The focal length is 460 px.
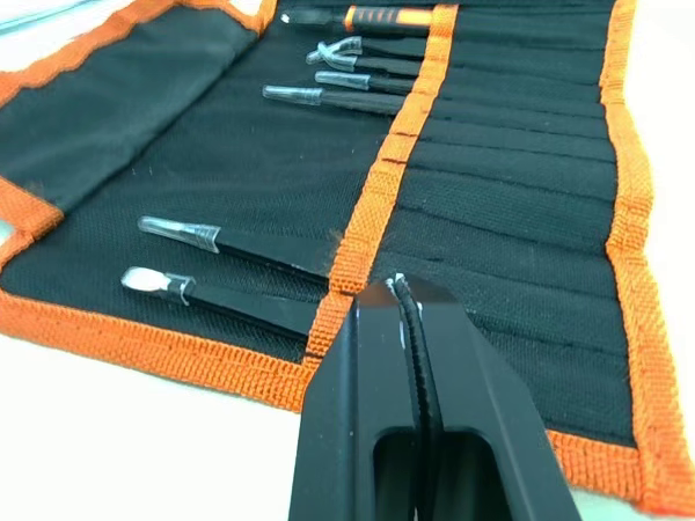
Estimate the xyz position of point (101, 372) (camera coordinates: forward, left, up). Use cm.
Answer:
(10.4, 5.5, -2.5)

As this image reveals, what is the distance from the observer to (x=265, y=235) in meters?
0.120

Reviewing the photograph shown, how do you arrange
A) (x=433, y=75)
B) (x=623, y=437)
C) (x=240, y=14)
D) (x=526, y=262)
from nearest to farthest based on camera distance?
(x=623, y=437)
(x=526, y=262)
(x=433, y=75)
(x=240, y=14)

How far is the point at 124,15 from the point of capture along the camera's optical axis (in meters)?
0.196

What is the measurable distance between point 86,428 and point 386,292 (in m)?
0.069

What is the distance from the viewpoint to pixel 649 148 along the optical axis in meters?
0.135

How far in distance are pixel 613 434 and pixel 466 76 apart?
5.34 inches

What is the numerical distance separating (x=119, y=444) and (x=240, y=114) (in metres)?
0.119

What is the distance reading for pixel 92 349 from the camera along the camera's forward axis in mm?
107

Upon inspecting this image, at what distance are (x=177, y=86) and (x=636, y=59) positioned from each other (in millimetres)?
172

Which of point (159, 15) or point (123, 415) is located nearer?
point (123, 415)

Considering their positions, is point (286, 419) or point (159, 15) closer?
point (286, 419)

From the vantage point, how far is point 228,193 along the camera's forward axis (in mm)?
137

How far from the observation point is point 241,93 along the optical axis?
182mm

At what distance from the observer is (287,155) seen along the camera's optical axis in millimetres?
151

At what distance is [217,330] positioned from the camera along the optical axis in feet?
0.357

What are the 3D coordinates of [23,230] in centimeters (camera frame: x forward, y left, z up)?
(12.6, 8.9, 0.8)

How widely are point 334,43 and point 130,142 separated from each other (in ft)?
0.323

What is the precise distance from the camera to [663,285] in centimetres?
10.9

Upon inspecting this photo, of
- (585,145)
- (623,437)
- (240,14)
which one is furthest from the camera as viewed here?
(240,14)

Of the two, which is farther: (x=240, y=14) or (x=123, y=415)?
(x=240, y=14)

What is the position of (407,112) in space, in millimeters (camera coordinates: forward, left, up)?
(158, -20, 50)

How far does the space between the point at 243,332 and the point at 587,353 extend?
0.077m
